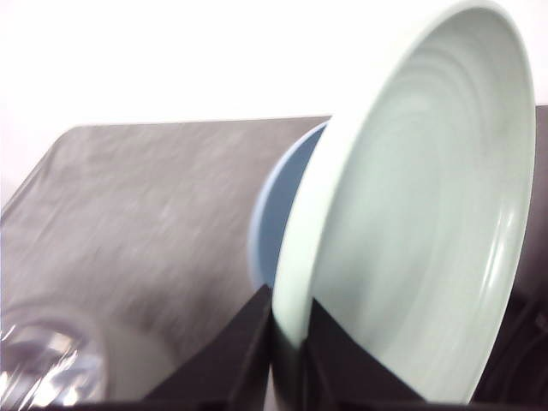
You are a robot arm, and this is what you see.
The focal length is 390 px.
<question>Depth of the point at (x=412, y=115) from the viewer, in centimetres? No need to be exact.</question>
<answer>Around 14cm.</answer>
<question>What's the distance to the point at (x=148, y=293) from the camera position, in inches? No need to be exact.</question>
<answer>20in, roughly.</answer>
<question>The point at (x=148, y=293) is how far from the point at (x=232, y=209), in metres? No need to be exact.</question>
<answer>Roughly 0.16m.</answer>
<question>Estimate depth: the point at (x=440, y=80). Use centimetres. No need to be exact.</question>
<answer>Roughly 14cm from the viewpoint.</answer>
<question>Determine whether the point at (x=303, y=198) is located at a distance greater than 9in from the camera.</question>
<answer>No.</answer>
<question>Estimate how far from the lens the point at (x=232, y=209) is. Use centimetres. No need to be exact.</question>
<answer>That's 55cm.</answer>
